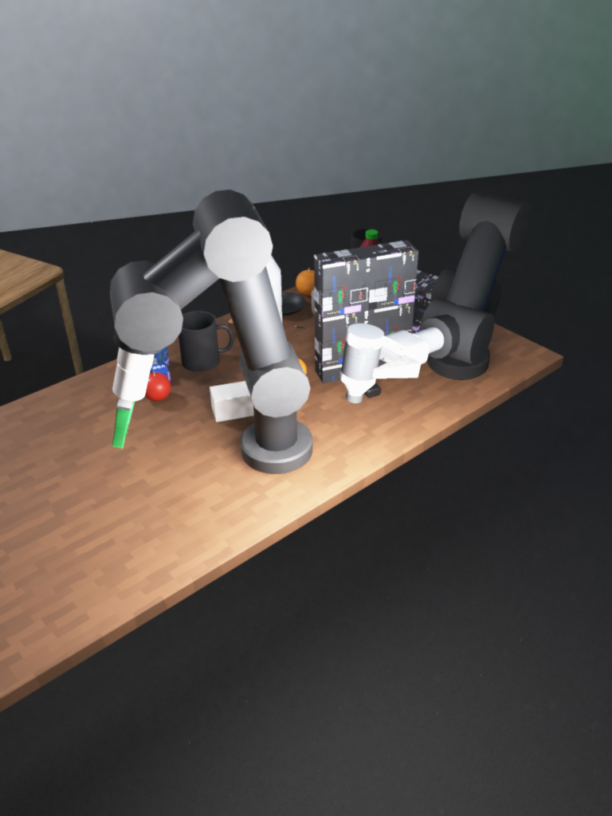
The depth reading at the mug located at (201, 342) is 1.70 m.
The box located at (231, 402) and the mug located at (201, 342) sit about 0.20 m from each other.
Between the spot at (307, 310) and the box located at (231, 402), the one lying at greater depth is the spot at (307, 310).
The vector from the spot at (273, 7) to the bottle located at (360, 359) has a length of 2.91 m.
